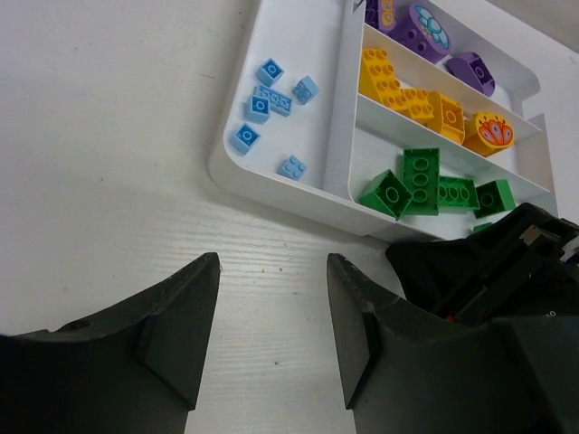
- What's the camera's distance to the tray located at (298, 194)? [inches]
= 9.2
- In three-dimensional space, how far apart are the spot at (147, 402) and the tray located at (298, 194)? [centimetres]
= 17.3
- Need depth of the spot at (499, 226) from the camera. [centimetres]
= 20.1
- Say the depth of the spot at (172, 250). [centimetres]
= 22.4
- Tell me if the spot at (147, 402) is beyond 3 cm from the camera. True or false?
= true
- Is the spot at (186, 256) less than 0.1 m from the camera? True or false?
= false
